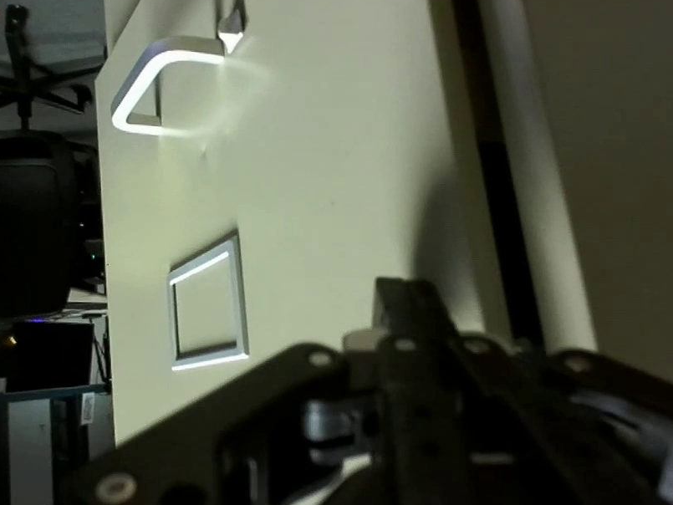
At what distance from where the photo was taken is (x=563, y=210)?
15.6 centimetres

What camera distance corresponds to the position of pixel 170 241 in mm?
330

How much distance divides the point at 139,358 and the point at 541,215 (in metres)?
0.277

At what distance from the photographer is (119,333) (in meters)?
0.405

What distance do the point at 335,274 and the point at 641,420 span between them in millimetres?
111

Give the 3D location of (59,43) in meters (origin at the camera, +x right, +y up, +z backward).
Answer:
(-0.852, 0.645, -1.829)

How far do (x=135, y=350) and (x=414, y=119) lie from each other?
0.858 ft

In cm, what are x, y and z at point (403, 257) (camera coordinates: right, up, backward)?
(1.9, -0.1, -18.2)

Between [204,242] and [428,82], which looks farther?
[204,242]

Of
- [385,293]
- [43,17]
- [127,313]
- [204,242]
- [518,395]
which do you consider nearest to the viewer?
[518,395]

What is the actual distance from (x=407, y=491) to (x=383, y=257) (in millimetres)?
115

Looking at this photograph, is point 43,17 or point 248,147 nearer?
point 248,147

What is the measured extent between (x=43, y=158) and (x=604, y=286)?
1884mm

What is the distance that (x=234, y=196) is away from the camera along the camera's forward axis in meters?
0.268

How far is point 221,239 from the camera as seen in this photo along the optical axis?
27.7 centimetres

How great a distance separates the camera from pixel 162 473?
0.086m

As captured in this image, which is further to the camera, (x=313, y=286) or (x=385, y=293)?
(x=313, y=286)

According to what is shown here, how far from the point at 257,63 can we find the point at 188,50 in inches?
1.58

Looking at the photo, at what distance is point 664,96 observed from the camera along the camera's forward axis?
0.584ft

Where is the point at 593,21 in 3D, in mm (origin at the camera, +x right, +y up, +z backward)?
(69, 63, -174)

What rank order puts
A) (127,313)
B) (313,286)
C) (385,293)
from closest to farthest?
(385,293) → (313,286) → (127,313)

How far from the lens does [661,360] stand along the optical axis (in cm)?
15.6

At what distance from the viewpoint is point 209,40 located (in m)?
0.279
